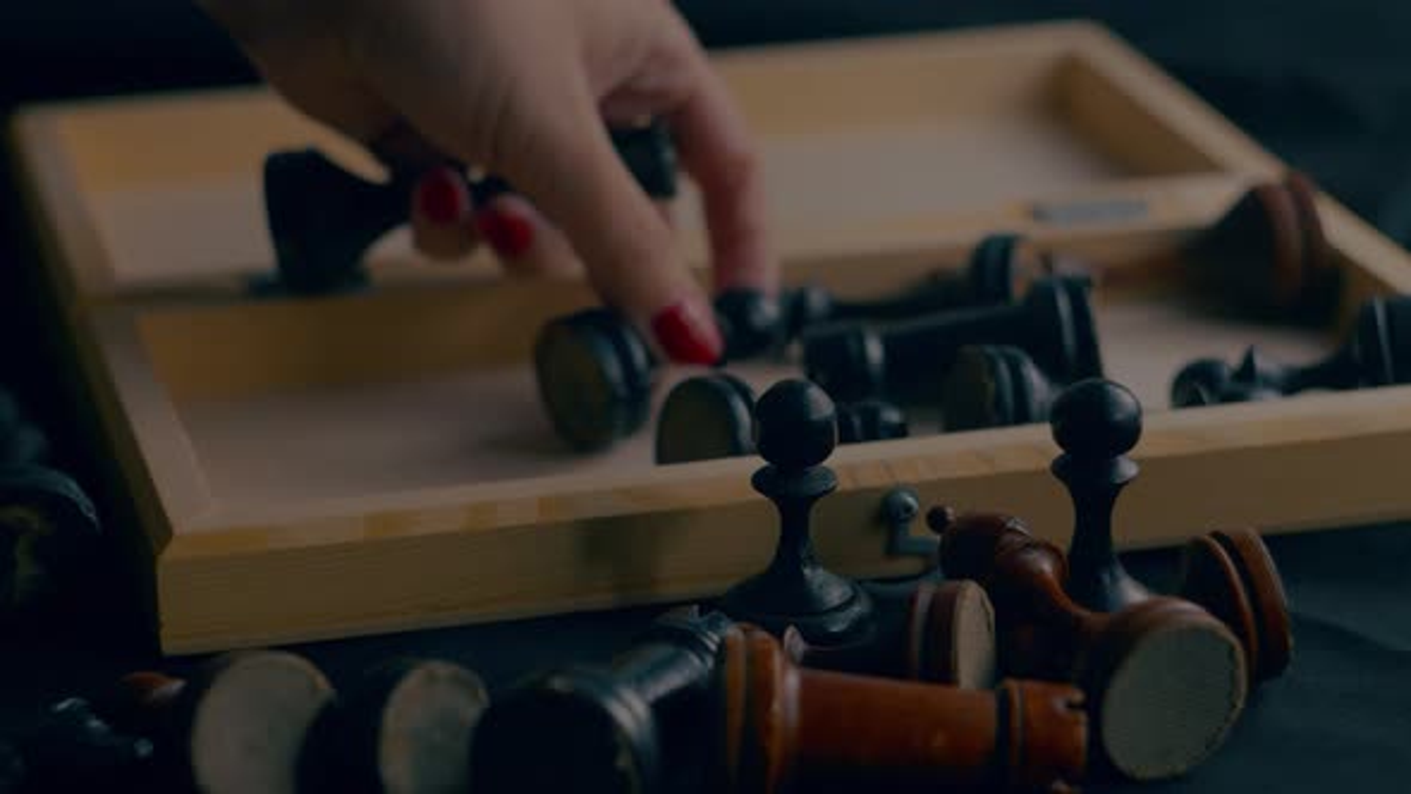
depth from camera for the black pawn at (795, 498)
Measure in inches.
21 inches
